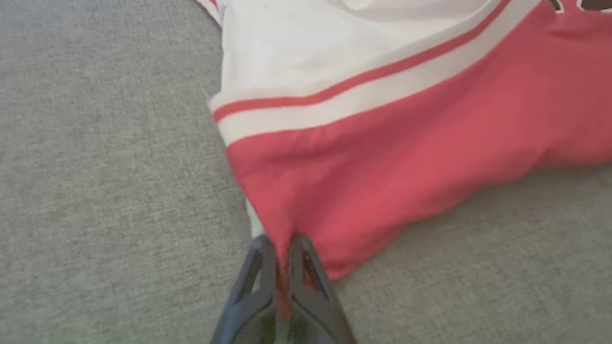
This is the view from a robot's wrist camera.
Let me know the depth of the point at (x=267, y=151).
10.7 cm
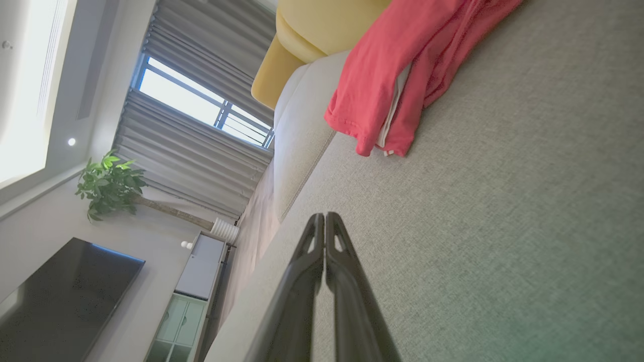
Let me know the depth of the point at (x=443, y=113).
20.0 cm
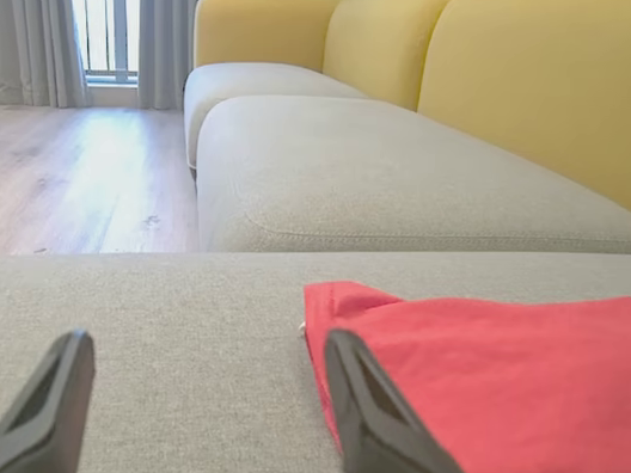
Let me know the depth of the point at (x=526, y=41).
125.5 cm
